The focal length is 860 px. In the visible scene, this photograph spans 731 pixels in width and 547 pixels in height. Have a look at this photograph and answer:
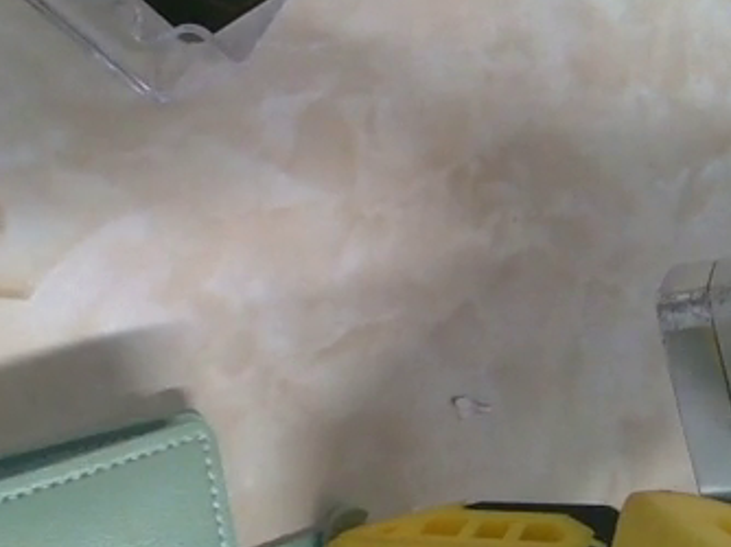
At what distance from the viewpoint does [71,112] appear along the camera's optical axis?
183 millimetres

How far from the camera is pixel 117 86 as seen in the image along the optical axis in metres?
0.190

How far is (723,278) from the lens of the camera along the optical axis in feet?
0.566

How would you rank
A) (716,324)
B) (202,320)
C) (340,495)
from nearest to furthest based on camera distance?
(716,324) → (202,320) → (340,495)

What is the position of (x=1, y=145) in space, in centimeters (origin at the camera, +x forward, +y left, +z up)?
(17.3, 7.7, 2.7)

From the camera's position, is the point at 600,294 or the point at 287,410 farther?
the point at 600,294

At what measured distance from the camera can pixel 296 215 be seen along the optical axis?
0.223 m

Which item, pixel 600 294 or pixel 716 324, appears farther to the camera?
pixel 600 294

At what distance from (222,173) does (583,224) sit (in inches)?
5.45

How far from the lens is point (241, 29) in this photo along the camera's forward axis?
21.0cm

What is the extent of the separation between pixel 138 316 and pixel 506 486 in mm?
134

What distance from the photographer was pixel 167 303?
19.9 centimetres

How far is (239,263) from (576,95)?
142 mm

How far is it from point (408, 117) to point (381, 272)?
45 mm

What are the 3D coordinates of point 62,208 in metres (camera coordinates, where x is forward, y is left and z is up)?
(0.182, 0.066, 0.014)

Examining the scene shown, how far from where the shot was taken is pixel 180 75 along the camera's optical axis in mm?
199

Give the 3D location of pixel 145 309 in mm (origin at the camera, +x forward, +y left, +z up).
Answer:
(196, 51, -8)

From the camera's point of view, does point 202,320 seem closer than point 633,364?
Yes

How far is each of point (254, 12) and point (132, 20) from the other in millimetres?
35

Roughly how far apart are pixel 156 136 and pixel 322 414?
0.278 ft

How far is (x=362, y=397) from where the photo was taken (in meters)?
0.237

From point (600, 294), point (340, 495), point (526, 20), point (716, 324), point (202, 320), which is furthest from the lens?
point (600, 294)

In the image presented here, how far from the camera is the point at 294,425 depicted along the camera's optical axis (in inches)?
8.79
